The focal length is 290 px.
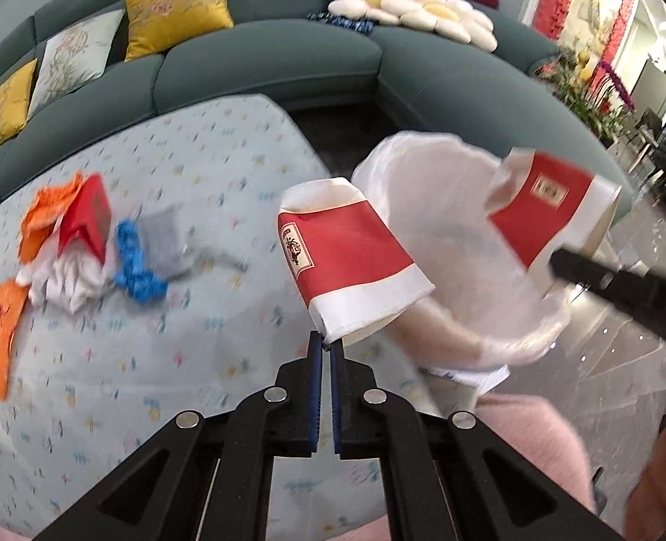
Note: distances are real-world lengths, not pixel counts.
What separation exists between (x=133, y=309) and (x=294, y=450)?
21.2cm

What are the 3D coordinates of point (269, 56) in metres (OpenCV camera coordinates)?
(-0.173, -0.600, 0.623)

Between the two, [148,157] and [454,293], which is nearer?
[148,157]

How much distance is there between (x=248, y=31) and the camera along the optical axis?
66.6 centimetres

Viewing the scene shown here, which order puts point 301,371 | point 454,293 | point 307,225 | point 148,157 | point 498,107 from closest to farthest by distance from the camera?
point 301,371
point 307,225
point 148,157
point 454,293
point 498,107

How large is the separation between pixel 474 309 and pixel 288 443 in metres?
0.382

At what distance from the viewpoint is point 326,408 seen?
0.607ft

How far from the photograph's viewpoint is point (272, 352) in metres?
0.201

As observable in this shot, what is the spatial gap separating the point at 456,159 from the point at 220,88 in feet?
2.138

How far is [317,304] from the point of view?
0.119m

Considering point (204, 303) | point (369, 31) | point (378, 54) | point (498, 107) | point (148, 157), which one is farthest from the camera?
point (369, 31)

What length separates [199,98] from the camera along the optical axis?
610mm

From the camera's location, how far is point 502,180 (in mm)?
165

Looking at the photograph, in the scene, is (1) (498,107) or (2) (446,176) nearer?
(2) (446,176)

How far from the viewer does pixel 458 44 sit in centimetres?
74.6

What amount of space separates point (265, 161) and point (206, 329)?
0.193 meters

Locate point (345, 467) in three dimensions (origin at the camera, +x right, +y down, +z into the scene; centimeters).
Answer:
(1.0, 13.7, 16.4)

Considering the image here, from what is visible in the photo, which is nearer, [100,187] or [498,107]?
[100,187]

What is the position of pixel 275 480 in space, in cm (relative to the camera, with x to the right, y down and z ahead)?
(-3.8, 14.5, 15.4)

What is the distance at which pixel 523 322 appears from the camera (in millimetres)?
268

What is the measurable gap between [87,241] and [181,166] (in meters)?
0.150

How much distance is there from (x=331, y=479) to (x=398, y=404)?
0.136m

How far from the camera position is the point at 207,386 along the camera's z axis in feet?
0.599
